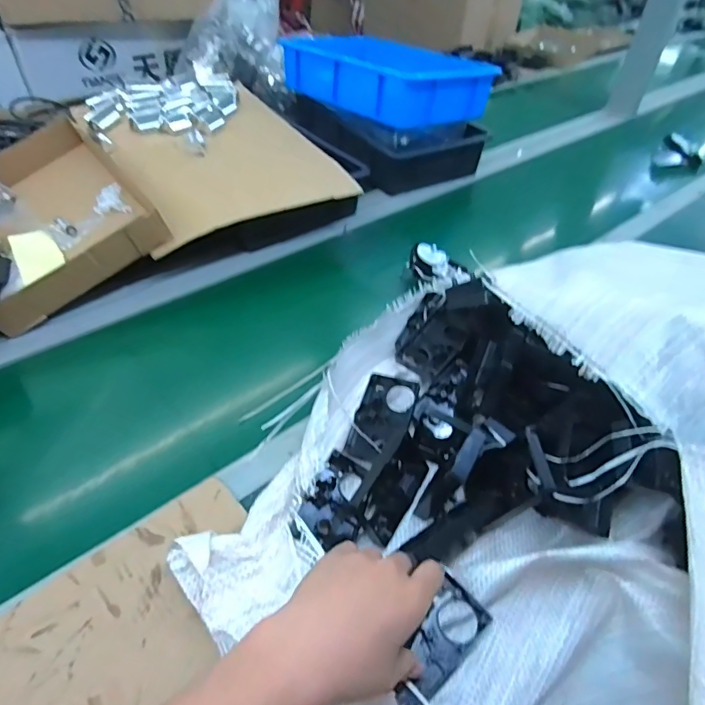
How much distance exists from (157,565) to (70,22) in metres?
1.091

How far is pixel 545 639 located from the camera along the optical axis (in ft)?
1.371

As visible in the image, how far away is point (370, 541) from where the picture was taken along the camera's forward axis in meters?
0.468

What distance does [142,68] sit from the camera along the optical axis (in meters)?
1.140

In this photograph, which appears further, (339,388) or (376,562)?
(339,388)

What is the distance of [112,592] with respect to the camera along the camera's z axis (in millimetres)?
422

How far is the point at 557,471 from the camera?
0.446 m

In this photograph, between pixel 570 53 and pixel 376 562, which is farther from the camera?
pixel 570 53

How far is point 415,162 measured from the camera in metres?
0.951

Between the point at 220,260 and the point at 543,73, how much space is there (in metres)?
1.454

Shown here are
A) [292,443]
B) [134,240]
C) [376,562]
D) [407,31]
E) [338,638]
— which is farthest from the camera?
[407,31]

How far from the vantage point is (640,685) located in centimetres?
43.0

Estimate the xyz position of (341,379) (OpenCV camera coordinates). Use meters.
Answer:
(-0.013, 0.032, 0.573)

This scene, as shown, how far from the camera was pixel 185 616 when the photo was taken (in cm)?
41.3

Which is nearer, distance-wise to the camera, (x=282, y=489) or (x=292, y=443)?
(x=282, y=489)

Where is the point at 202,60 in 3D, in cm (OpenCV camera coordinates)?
(-32.1, -62.4, 103.0)

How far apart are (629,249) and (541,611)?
19.08 inches

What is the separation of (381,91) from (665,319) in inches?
24.95

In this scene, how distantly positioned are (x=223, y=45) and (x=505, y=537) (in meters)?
1.093

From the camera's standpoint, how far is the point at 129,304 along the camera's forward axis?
72.1 cm

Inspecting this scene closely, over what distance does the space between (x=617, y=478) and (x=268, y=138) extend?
30.94 inches

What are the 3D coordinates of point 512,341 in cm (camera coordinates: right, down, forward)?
(17.6, -1.2, 52.7)

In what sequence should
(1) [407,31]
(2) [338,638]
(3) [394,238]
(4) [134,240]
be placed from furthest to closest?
(1) [407,31], (3) [394,238], (4) [134,240], (2) [338,638]
